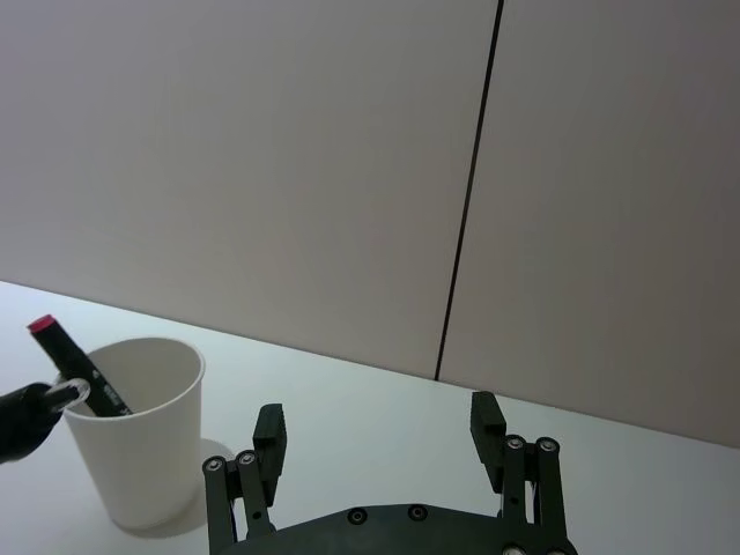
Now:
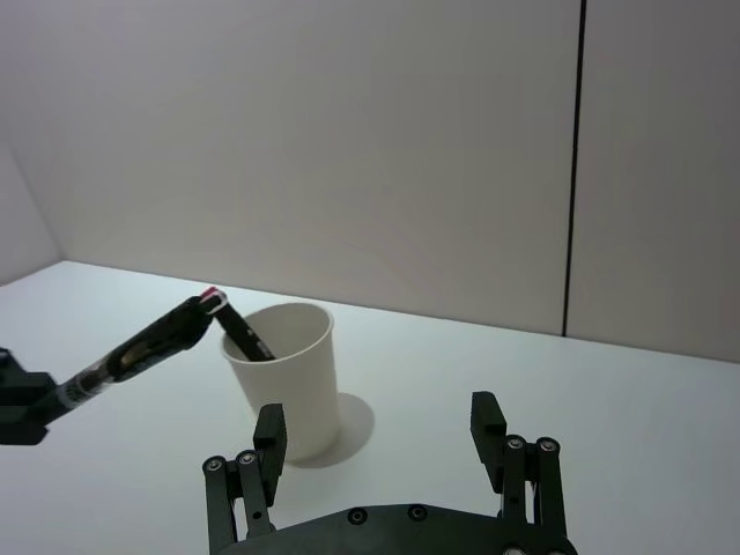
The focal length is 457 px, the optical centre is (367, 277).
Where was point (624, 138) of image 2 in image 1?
[513, 200]
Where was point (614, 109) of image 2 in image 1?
[508, 172]
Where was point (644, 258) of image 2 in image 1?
[516, 313]
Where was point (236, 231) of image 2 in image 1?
[79, 231]
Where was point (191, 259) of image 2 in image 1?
[9, 256]
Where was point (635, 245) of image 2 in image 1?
[510, 300]
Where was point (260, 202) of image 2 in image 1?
[116, 202]
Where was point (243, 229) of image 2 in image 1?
[89, 230]
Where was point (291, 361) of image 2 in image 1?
[156, 414]
